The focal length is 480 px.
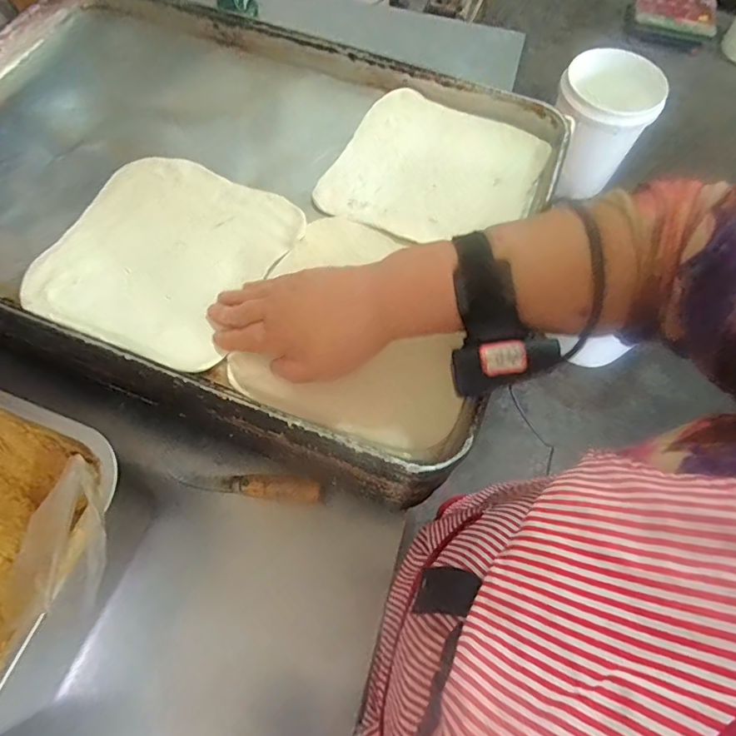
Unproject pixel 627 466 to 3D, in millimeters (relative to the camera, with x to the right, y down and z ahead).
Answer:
(129, 49, 238)

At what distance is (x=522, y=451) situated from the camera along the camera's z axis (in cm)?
132.6

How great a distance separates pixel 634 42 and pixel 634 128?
39.76 inches

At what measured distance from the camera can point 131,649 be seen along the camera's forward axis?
46.5cm

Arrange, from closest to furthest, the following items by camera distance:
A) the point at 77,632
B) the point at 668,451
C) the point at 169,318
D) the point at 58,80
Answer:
1. the point at 668,451
2. the point at 169,318
3. the point at 77,632
4. the point at 58,80

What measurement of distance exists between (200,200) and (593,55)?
1590mm

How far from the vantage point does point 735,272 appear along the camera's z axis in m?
0.255

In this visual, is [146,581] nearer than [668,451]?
No

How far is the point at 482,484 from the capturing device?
132.8 cm

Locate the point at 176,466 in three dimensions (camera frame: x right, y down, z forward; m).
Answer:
(-0.204, 0.105, 0.509)

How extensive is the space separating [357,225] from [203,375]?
194 millimetres

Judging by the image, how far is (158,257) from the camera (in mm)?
421

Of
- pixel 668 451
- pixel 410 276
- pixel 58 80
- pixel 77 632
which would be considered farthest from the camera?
pixel 58 80

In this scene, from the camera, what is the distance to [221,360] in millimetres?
385

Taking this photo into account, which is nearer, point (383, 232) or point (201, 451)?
point (383, 232)

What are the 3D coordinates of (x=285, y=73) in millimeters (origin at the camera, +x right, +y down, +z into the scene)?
(-93, -329, 534)

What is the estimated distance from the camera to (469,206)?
1.488 ft

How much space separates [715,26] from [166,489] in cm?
263.4

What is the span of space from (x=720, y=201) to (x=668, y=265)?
4.4 cm

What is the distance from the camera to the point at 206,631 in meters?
0.494

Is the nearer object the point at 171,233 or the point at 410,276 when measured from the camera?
the point at 410,276

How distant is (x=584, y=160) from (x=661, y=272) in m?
1.562

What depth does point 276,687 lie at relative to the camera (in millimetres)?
489
